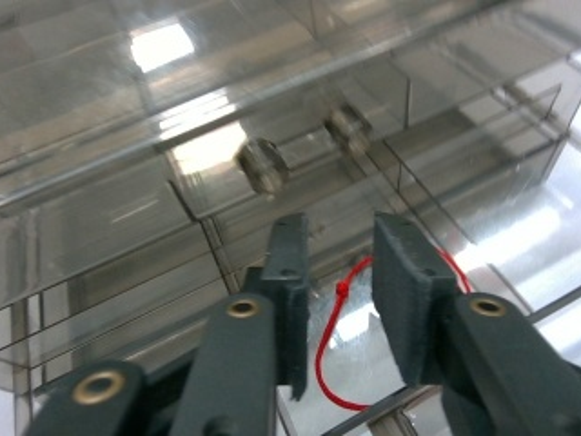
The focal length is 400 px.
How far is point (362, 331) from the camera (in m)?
0.162
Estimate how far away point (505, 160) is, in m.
0.196
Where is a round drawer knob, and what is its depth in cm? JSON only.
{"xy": [262, 166], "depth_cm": 10.1}
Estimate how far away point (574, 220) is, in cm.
17.8
